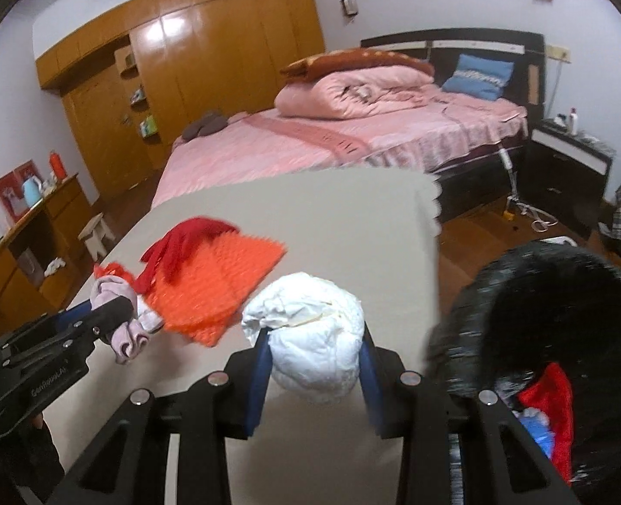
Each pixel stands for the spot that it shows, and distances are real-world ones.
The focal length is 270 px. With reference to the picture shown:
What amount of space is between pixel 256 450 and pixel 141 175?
12.847ft

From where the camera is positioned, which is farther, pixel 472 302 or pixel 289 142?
pixel 289 142

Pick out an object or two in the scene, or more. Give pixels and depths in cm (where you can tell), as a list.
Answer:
- black bag (573, 310)
- white crumpled wad (313, 340): 9.6 cm

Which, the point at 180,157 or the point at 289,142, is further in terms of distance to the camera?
the point at 180,157

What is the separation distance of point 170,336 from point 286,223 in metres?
0.207

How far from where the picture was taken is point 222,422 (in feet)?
0.193

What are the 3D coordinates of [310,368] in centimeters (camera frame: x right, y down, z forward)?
(0.0, 4.4, 9.5)

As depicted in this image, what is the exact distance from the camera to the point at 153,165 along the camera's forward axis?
9.588 ft

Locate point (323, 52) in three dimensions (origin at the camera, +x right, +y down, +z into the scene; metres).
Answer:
(0.155, -2.655, 2.772)

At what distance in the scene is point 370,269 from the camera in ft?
0.868

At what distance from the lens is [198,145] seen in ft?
4.486

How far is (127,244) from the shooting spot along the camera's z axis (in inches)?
17.13

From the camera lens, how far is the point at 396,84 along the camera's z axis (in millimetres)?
1052

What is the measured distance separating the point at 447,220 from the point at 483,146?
417mm

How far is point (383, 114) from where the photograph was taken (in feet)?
3.408

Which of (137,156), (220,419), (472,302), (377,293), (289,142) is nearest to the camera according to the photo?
(220,419)

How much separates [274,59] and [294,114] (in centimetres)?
215.7

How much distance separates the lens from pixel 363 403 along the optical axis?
160mm
